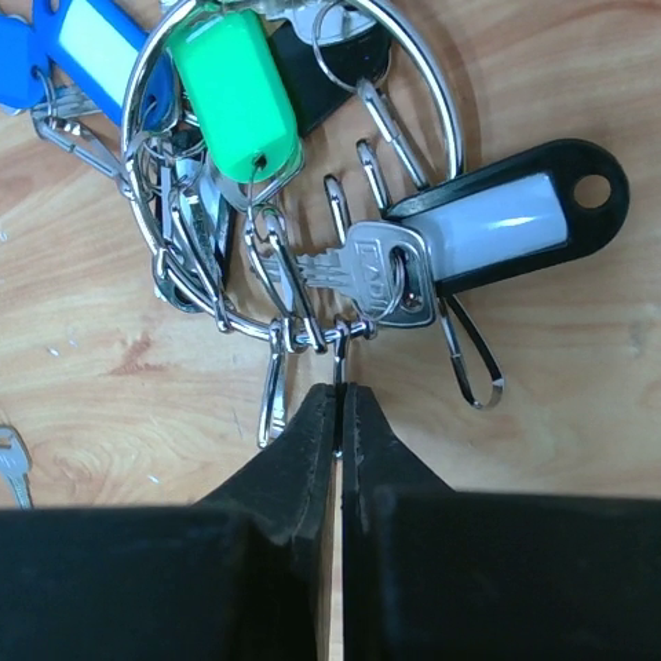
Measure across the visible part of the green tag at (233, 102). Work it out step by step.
Physical span ~ 2.0 cm
Edges: (197, 117), (282, 84)
Apparent span = sqrt((282 - 197)**2 + (117 - 84)**2) = 91 px
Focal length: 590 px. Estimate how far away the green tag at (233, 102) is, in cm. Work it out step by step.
Depth = focal length * physical span / apparent span = 590 * 2.0 / 91 = 13.0 cm
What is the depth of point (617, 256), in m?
0.116
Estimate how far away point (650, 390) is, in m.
0.122
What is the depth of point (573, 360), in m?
0.127
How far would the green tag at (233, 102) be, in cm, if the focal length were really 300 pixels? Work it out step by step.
Depth = focal length * physical span / apparent span = 300 * 2.0 / 91 = 6.6 cm
